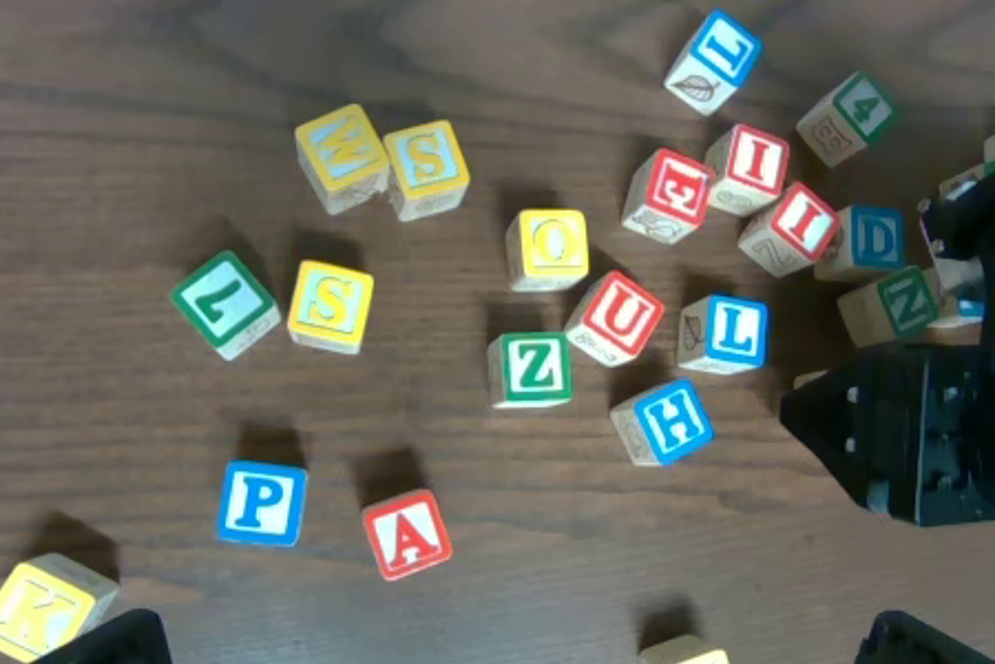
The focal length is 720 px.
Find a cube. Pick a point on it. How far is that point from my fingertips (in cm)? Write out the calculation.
Where the fingertips would meet: pixel (502, 653), depth ≈ 9.5 cm
Cube: pixel (721, 341), depth ≈ 33.0 cm
Forward = object depth − fingertip depth = 33.0 − 9.5 = 23.5 cm
Right of the fingertips ≈ 9.8 cm
Down from the fingertips ≈ -6.0 cm
Straight-line distance = √(forward² + right² + down²) = √(23.5² + 9.8² + (-6.0)²) = 26.2 cm
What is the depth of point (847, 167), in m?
0.39
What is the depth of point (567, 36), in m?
0.36
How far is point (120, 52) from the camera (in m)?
0.31
